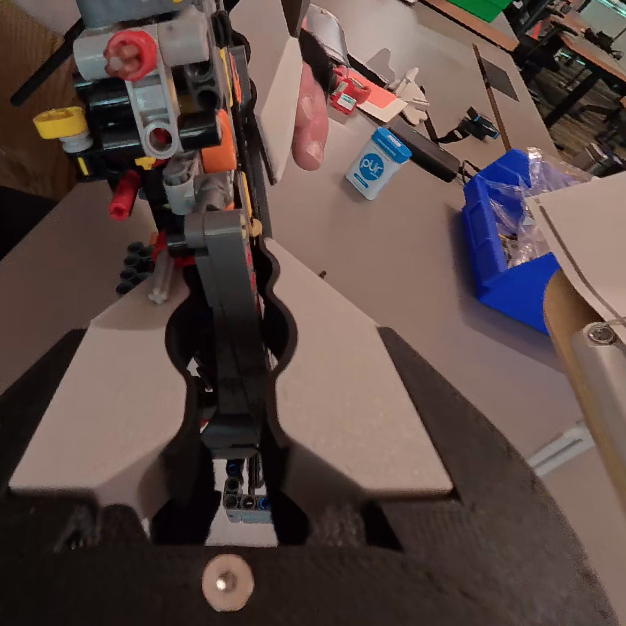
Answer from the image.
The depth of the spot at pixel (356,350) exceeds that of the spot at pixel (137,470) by 0.028 m.
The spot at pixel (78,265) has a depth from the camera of 0.304 m.
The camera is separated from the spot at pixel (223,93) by 0.095 m.
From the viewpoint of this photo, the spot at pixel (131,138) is 0.087 m away.
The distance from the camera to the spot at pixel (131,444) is 0.066 m.
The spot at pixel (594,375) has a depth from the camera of 0.236 m.
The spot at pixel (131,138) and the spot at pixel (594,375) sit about 0.234 m from each other.
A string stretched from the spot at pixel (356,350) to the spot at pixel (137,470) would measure 0.048 m.
